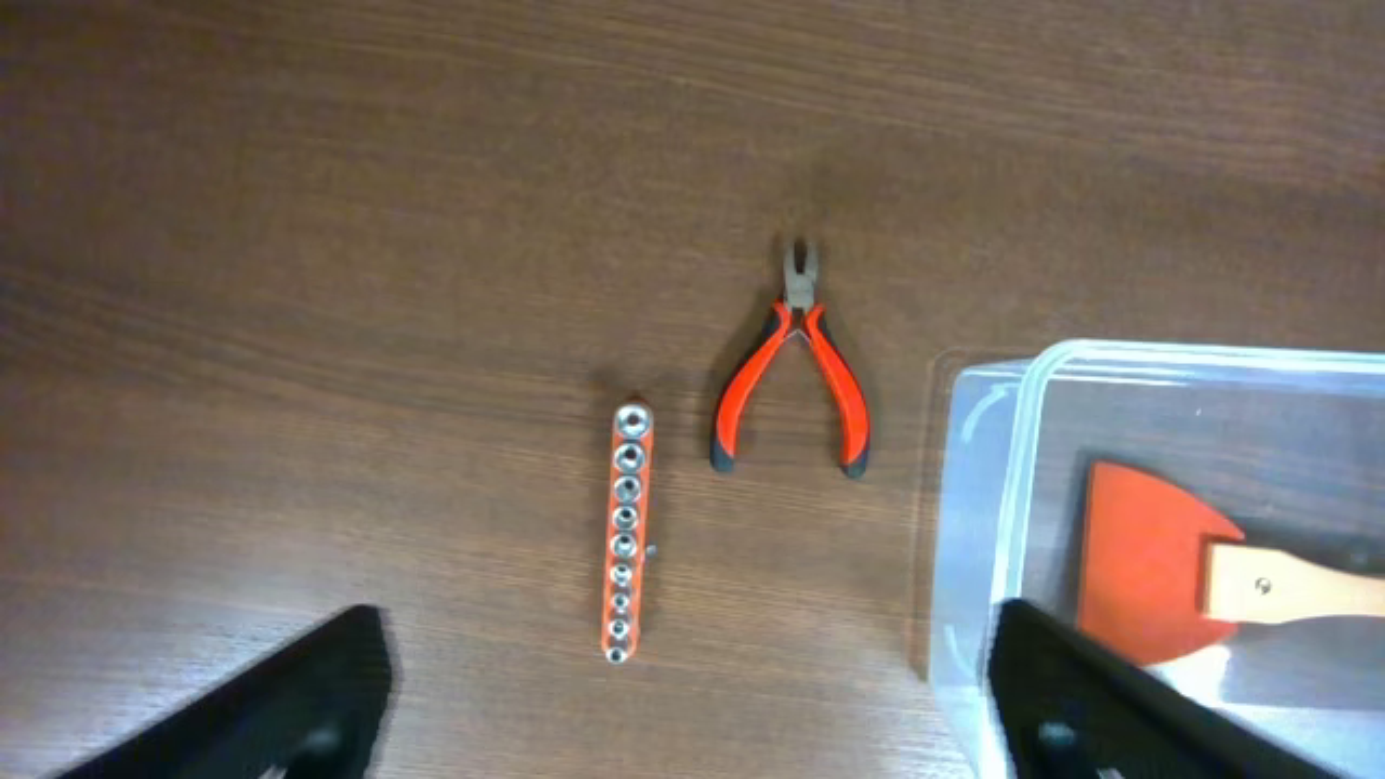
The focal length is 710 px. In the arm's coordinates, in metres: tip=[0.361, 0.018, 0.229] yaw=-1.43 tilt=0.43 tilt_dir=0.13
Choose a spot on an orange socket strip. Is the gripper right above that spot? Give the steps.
Orange socket strip: pixel (632, 425)
Going straight down, the gripper lands at: (690, 449)
Offset right in the picture ≈ -0.027 m
Offset up in the picture ≈ 0.012 m
Picture right, in the arm's axes = (cos(yaw), sin(yaw)) = (cos(-1.43), sin(-1.43)) = (0.140, -0.990)
Picture up, in the arm's axes = (-sin(yaw), cos(yaw)) = (0.990, 0.140)
Move = offset right * picture right + offset up * picture up = -0.027 * (0.140, -0.990) + 0.012 * (0.990, 0.140) = (0.008, 0.028) m
Goal = tip + move = (0.361, 0.018) + (0.008, 0.028) = (0.369, 0.046) m
Distance to move = sqrt(0.008^2 + 0.028^2) = 0.029 m
Lined up (within 0.02 m)? 0.029 >= 0.02, so no
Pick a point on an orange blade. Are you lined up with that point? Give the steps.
Orange blade: pixel (1152, 526)
Going straight down, the gripper lands at: (690, 449)
Offset right in the picture ≈ 0.217 m
Offset up in the picture ≈ -0.036 m
Picture right, in the arm's axes = (cos(yaw), sin(yaw)) = (cos(-1.43), sin(-1.43)) = (0.140, -0.990)
Picture up, in the arm's axes = (-sin(yaw), cos(yaw)) = (0.990, 0.140)
Move = offset right * picture right + offset up * picture up = 0.217 * (0.140, -0.990) + (-0.036) * (0.990, 0.140) = (-0.005, -0.220) m
Goal = tip + move = (0.361, 0.018) + (-0.005, -0.220) = (0.356, -0.202) m
Distance to move = sqrt((-0.005)^2 + (-0.220)^2) = 0.220 m
Lined up (within 0.02 m)? 0.220 >= 0.02, so no
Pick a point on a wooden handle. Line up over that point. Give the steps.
Wooden handle: pixel (1267, 587)
Going straight down, the gripper lands at: (690, 449)
Offset right in the picture ≈ 0.268 m
Offset up in the picture ≈ -0.062 m
Picture right, in the arm's axes = (cos(yaw), sin(yaw)) = (cos(-1.43), sin(-1.43)) = (0.140, -0.990)
Picture up, in the arm's axes = (-sin(yaw), cos(yaw)) = (0.990, 0.140)
Move = offset right * picture right + offset up * picture up = 0.268 * (0.140, -0.990) + (-0.062) * (0.990, 0.140) = (-0.024, -0.274) m
Goal = tip + move = (0.361, 0.018) + (-0.024, -0.274) = (0.337, -0.256) m
Distance to move = sqrt((-0.024)^2 + (-0.274)^2) = 0.275 m
Lined up to begin with (within 0.02 m)? 0.275 >= 0.02, so no
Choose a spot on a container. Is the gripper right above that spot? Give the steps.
Container: pixel (1251, 423)
Going straight down, the gripper lands at: (690, 449)
Offset right in the picture ≈ 0.272 m
Offset up in the picture ≈ 0.013 m
Picture right, in the arm's axes = (cos(yaw), sin(yaw)) = (cos(-1.43), sin(-1.43)) = (0.140, -0.990)
Picture up, in the arm's axes = (-sin(yaw), cos(yaw)) = (0.990, 0.140)
Move = offset right * picture right + offset up * picture up = 0.272 * (0.140, -0.990) + 0.013 * (0.990, 0.140) = (0.051, -0.267) m
Goal = tip + move = (0.361, 0.018) + (0.051, -0.267) = (0.412, -0.249) m
Distance to move = sqrt(0.051^2 + (-0.267)^2) = 0.272 m
Lined up (within 0.02 m)? 0.272 >= 0.02, so no
